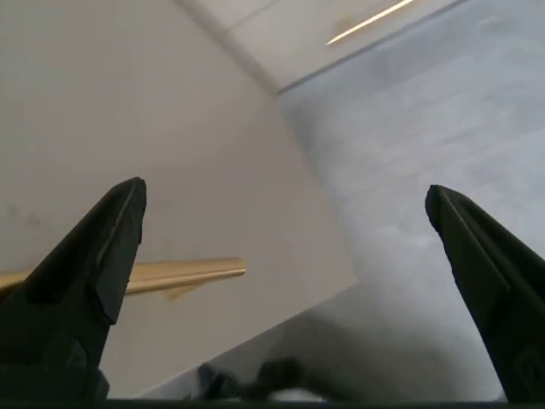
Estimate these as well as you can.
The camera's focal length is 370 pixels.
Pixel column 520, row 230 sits 0.661 m from the camera.
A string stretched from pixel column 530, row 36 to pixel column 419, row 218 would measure 0.393 m.
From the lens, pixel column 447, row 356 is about 0.682 m away.
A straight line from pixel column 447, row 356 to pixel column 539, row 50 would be 0.583 m long.
